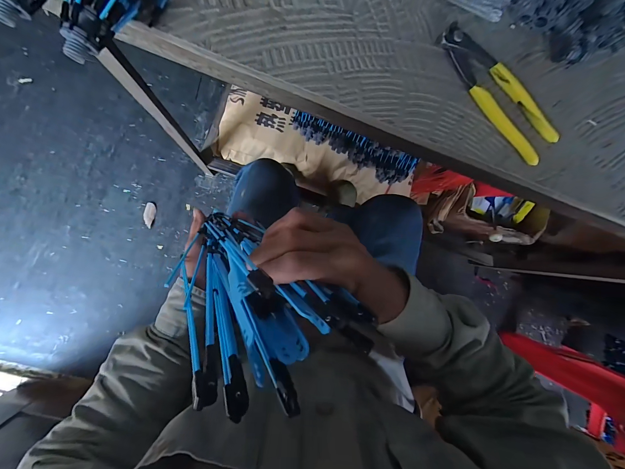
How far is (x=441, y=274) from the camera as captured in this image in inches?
41.10

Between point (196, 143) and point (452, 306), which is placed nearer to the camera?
point (452, 306)

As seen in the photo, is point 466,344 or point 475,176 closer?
point 466,344

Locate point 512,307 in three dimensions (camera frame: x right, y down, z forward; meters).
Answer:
(0.776, 0.281, 1.077)

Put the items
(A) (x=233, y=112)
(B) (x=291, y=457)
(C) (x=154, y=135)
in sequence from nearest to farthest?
1. (B) (x=291, y=457)
2. (A) (x=233, y=112)
3. (C) (x=154, y=135)

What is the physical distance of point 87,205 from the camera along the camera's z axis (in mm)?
900

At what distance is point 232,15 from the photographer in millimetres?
255

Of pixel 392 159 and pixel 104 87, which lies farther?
pixel 104 87

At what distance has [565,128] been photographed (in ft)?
1.03

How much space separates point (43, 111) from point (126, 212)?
0.40 meters

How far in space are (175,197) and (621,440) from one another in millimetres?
1462

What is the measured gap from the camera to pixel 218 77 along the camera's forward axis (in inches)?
11.94

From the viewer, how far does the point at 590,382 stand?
84.0 cm

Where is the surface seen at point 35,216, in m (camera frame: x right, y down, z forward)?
(-0.863, -0.055, 0.870)

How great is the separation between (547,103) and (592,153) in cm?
8.0

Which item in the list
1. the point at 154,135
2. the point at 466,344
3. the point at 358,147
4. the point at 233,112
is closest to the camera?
the point at 466,344

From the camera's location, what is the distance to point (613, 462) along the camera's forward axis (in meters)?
0.57

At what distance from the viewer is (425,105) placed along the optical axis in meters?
0.29

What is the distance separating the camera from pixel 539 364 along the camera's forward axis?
3.358 feet

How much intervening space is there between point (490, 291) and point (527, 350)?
0.26 metres

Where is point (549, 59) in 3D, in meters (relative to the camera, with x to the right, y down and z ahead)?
(0.266, -0.196, 0.312)

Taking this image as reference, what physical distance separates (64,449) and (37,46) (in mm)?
1184

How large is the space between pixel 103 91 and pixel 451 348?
1169mm
